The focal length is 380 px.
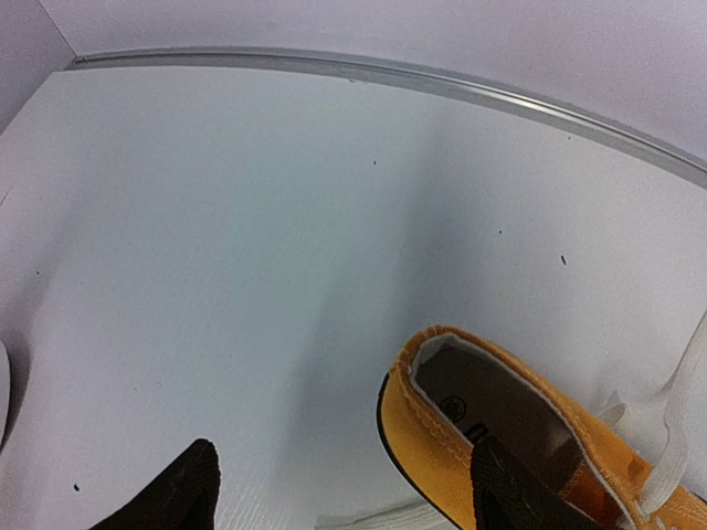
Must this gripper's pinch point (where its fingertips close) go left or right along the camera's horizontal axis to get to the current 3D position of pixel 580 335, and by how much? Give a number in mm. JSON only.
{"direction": "right", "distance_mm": 116}

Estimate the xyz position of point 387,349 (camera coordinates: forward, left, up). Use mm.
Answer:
(176, -20, -40)

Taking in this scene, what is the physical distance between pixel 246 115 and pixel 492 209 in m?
0.18

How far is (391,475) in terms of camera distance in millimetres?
152

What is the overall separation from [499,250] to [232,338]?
0.482ft

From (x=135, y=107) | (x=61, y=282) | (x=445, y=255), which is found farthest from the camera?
(x=135, y=107)

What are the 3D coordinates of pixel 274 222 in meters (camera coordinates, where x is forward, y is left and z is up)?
(0.215, 0.041, 0.025)

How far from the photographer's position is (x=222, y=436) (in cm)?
16.8

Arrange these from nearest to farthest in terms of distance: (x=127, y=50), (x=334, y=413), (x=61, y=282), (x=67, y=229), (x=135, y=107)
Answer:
(x=334, y=413) → (x=61, y=282) → (x=67, y=229) → (x=135, y=107) → (x=127, y=50)

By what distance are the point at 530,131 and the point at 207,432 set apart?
0.858 feet

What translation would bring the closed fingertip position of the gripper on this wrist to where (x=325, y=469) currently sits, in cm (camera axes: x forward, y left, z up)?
(6.2, 1.1, -4.2)

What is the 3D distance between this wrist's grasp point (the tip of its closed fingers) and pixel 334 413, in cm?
7.5

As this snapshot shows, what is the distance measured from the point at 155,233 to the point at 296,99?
0.14 m

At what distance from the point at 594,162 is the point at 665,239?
67 millimetres

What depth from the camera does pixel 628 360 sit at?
0.15 m

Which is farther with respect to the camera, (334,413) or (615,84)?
(615,84)

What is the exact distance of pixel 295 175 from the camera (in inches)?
8.98

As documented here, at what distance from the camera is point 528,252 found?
0.19m

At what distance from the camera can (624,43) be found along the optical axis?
177 mm

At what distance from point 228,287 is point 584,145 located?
24.2 cm

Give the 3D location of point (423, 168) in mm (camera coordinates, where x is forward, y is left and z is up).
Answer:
(217, -46, 58)

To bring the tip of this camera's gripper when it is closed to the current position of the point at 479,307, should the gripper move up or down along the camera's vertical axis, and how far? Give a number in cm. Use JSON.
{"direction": "up", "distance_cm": 3.1}

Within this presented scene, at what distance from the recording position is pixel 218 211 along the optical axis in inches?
8.87

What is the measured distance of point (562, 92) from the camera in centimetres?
23.5

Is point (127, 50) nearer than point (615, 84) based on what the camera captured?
No

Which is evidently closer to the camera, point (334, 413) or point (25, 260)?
point (334, 413)

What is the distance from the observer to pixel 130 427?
0.571 feet
